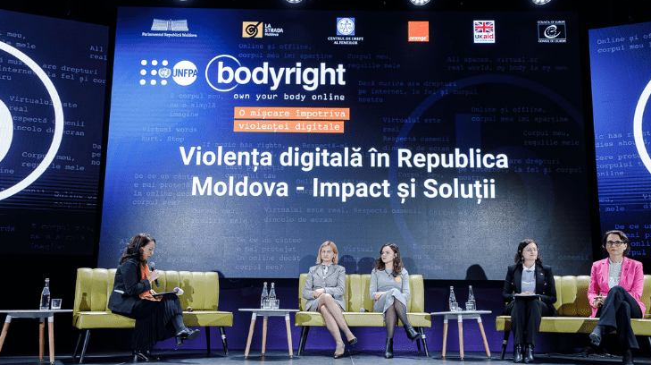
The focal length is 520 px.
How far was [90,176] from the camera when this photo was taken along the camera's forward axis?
514 cm

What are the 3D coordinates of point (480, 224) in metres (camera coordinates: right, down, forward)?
(1.50, 0.40, 4.95)

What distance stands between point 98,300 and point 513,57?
14.7ft

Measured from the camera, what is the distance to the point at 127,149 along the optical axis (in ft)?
16.8

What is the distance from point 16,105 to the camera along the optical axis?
16.6 ft

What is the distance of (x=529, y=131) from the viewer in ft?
16.7

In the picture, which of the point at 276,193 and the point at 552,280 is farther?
the point at 276,193

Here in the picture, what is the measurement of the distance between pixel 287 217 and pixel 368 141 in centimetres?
110

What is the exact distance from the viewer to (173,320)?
4.01 m

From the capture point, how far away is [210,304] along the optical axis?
4.66 m

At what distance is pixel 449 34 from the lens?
17.5 feet

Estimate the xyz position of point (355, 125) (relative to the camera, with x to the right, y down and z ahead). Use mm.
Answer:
(307, -564, 5203)

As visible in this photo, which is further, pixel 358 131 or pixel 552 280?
pixel 358 131

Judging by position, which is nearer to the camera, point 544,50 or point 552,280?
point 552,280

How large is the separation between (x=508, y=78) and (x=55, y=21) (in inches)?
179

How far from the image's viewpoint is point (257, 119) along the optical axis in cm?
521

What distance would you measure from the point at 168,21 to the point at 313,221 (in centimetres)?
254

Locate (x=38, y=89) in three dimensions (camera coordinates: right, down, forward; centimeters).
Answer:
(-275, -88, 514)

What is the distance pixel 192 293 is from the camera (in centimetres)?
464

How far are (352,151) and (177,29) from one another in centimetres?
219

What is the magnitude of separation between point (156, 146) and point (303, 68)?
164 centimetres
